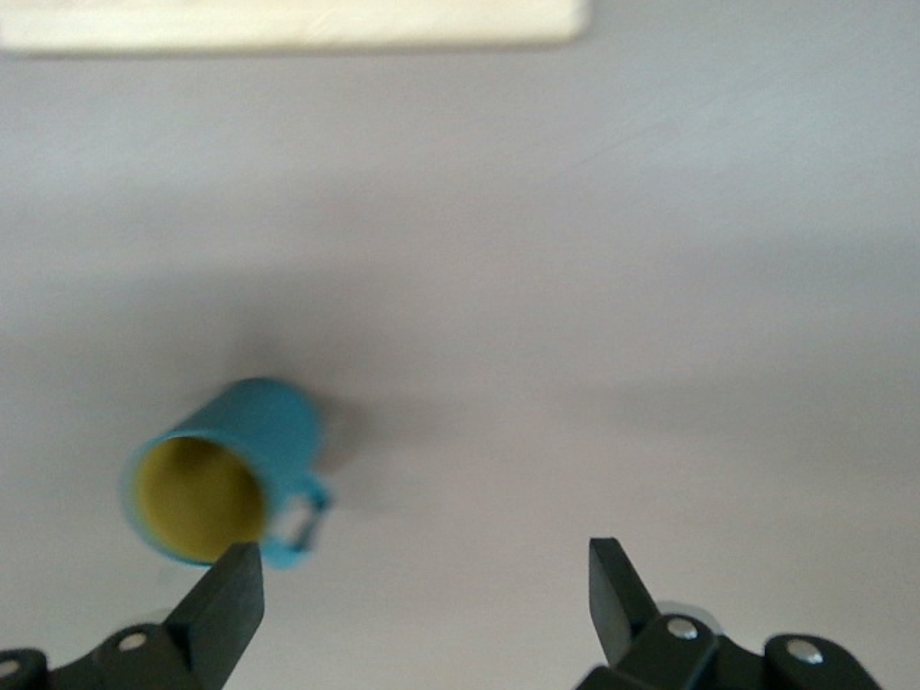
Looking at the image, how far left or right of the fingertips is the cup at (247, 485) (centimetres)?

12.1 cm left

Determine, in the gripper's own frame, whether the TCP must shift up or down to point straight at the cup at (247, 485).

down

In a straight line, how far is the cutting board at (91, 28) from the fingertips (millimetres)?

347 mm

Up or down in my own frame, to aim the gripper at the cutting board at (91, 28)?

up

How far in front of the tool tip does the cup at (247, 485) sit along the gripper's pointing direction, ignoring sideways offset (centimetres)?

17.6 cm

